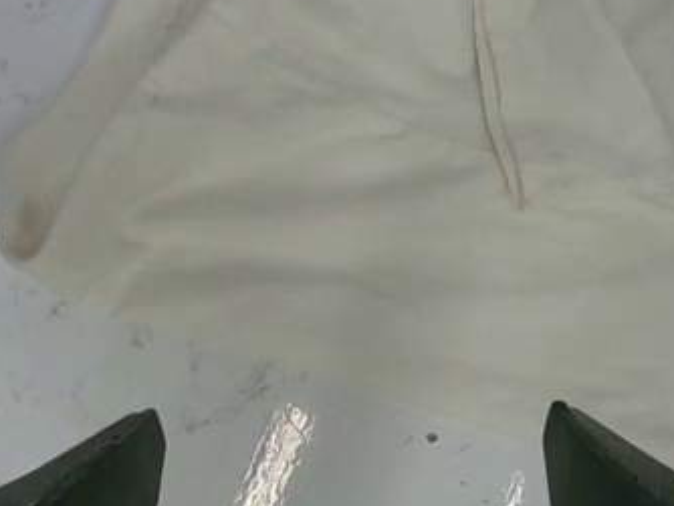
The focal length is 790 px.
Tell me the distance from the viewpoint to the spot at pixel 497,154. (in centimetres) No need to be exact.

Approximately 35 centimetres.

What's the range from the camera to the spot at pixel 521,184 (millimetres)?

355 millimetres, roughly.

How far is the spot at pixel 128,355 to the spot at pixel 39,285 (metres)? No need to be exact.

Roughly 0.04 metres in a straight line.

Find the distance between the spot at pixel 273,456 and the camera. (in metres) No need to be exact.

About 0.32 metres from the camera.

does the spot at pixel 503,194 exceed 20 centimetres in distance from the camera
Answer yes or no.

yes

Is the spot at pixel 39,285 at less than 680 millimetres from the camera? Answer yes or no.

yes

